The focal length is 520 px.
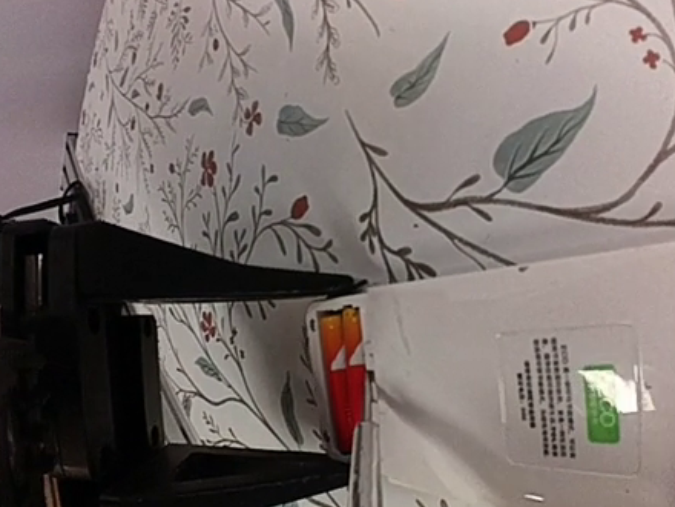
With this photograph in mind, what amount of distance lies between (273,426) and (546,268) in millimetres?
147

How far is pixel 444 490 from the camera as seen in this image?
4.64 inches

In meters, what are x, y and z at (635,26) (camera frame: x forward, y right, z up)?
(0.094, 0.064, 0.050)

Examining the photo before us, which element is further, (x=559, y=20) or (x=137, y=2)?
(x=137, y=2)

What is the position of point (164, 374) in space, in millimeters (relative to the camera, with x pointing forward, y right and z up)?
(305, -107, -73)

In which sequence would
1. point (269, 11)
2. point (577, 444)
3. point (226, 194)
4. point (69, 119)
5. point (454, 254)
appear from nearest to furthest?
point (577, 444) → point (454, 254) → point (269, 11) → point (226, 194) → point (69, 119)

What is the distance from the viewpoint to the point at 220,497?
13.4 cm

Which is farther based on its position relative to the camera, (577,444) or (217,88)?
(217,88)

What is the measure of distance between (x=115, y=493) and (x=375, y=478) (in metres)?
0.075

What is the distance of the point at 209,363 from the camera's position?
0.828ft

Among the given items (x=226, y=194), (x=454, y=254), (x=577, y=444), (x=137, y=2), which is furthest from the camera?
(x=137, y=2)

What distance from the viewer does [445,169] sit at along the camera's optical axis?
0.451 feet

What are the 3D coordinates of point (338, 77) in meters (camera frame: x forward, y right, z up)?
(0.172, 0.000, 0.060)

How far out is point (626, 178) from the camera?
0.098 metres

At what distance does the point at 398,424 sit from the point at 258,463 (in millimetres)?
54

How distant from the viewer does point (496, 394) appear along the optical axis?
0.105m

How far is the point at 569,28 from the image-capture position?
0.349 feet

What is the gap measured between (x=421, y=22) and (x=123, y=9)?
0.363 meters

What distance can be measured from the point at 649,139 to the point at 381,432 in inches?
3.87

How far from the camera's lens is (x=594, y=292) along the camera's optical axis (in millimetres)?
87

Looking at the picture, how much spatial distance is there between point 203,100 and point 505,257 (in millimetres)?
190

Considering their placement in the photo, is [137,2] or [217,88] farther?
[137,2]

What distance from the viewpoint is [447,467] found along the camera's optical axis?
0.383ft
